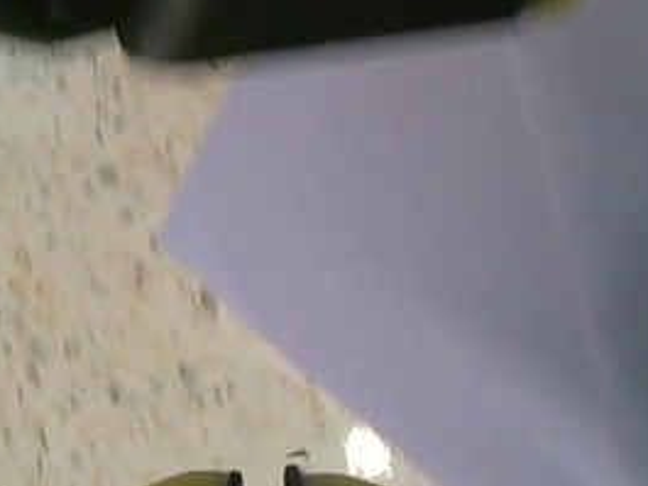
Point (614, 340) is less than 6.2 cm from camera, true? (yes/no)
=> no
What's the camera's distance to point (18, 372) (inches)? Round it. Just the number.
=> 7
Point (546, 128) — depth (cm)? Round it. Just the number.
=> 13
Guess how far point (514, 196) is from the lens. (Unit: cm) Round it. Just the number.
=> 13
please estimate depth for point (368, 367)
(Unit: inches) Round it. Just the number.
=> 6
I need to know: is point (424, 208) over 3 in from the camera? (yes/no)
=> yes
